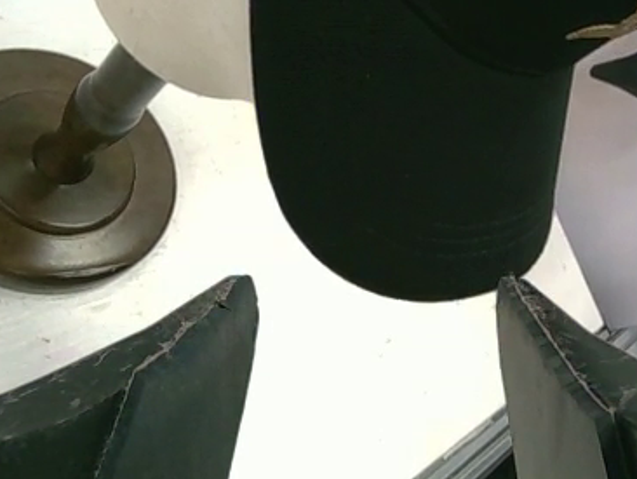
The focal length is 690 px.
Any idea how far the point at [150, 337] is from the point at [455, 429] (meters)?
0.522
How long would a straight line from the point at [439, 422] to the point at [375, 215] be (meters)?
0.427
Measure how far the point at [472, 216] and the point at [2, 357] are from each other. Measure in meters.
0.308
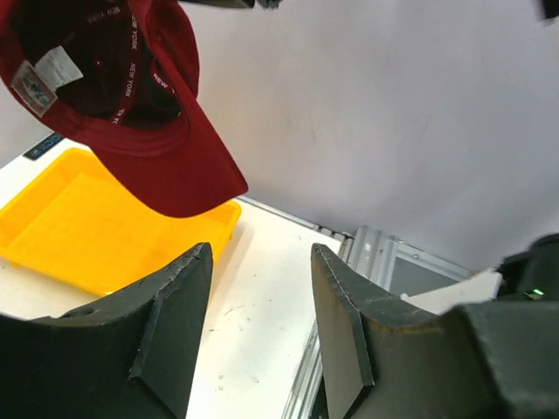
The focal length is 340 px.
Any idea how far the point at [493, 216] is from the point at [15, 167] (meters)?
0.935
How long would a straight line from the point at [304, 246] to the point at [315, 179] be (meters)?
0.136
Measure how far the point at [242, 266] and the point at [355, 262] are from each other. Measure in meters.
0.212
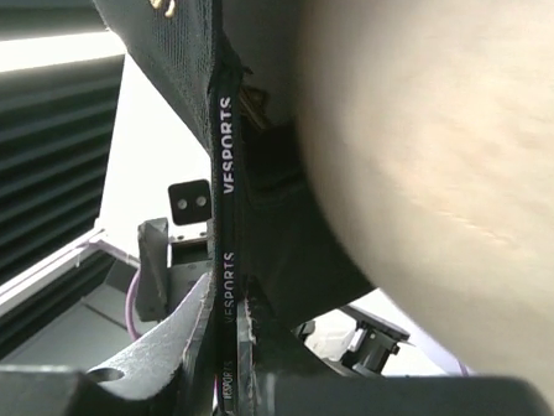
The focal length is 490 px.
Any idea how far the point at [361, 34] is from the point at [361, 13] (meters)?
0.005
How long would a straight line from the point at [292, 187] to the point at [99, 35] be (meters)?
2.785
Measure how far the point at [188, 250] and the point at [34, 136] are from each other. Measure in meters.
2.612
